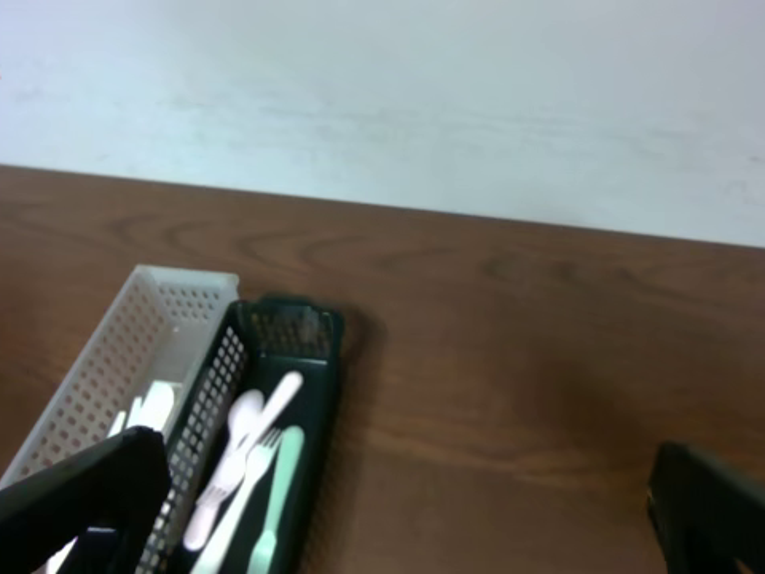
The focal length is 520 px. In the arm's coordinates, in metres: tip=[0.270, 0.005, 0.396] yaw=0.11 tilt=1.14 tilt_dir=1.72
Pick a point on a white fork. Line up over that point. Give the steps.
White fork: pixel (220, 536)
Where the gripper would land: below the image
Error right in the image ≈ -0.202 m
Error up in the image ≈ 0.096 m
Image right, in the arm's axes = (cos(yaw), sin(yaw)) = (cos(0.11), sin(0.11)) = (0.994, 0.110)
Image up, in the arm's axes = (-sin(yaw), cos(yaw)) = (-0.110, 0.994)
Move = error right × image right + error up × image up = -0.202 × (0.994, 0.110) + 0.096 × (-0.110, 0.994) = (-0.211, 0.073) m
Target = tip + move = (0.270, 0.005) + (-0.211, 0.073) = (0.059, 0.078) m
Distance to move = √((-0.211)² + 0.073²) = 0.223 m
Already lined up (within 0.02 m)? 0.223 ≥ 0.02, so no
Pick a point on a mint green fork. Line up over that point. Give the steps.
Mint green fork: pixel (290, 447)
Where the gripper would land: below the image
Error right in the image ≈ -0.148 m
Error up in the image ≈ 0.176 m
Image right, in the arm's axes = (cos(yaw), sin(yaw)) = (cos(0.11), sin(0.11)) = (0.994, 0.110)
Image up, in the arm's axes = (-sin(yaw), cos(yaw)) = (-0.110, 0.994)
Move = error right × image right + error up × image up = -0.148 × (0.994, 0.110) + 0.176 × (-0.110, 0.994) = (-0.166, 0.159) m
Target = tip + move = (0.270, 0.005) + (-0.166, 0.159) = (0.104, 0.164) m
Distance to move = √((-0.166)² + 0.159²) = 0.230 m
Already lined up (within 0.02 m)? 0.230 ≥ 0.02, so no
